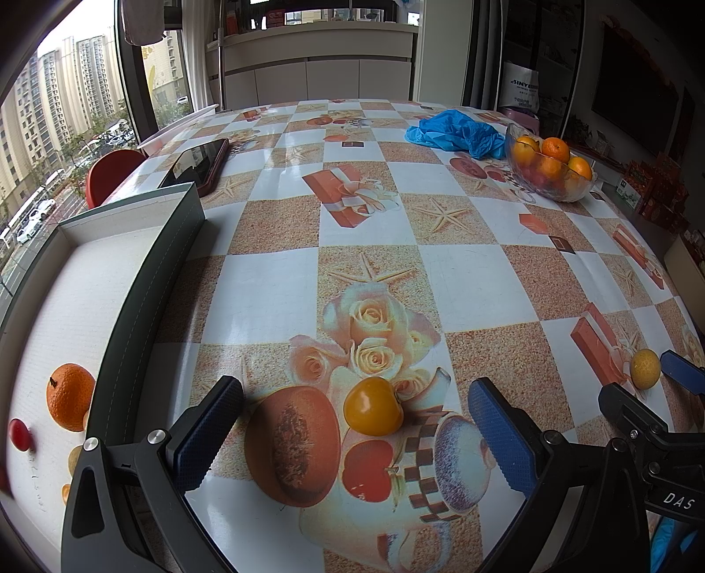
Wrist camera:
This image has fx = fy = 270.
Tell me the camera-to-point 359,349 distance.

12.7cm

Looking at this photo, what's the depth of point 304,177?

22.9cm

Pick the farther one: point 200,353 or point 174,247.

point 174,247

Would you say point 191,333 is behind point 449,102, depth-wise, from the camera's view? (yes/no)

no

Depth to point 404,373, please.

12.0cm

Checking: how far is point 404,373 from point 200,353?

10.3cm

